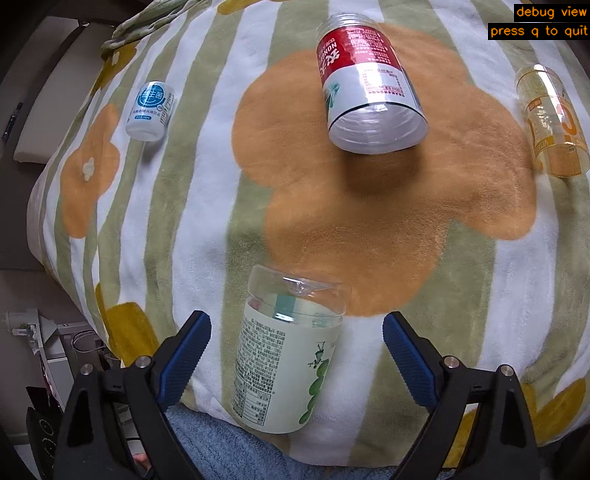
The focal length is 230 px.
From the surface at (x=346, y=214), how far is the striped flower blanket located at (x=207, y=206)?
~10.4 cm

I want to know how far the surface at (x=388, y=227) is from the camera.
~11.4 cm

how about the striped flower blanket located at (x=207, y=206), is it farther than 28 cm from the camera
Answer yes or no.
No

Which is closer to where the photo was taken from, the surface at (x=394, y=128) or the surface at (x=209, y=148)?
The surface at (x=394, y=128)

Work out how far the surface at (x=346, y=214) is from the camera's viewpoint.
~12.4 cm

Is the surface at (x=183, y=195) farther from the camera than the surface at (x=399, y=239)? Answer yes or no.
Yes

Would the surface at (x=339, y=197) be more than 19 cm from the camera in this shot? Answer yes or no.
No

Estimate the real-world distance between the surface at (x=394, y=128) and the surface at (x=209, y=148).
~14.3 cm

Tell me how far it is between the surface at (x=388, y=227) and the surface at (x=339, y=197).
~3.3 cm

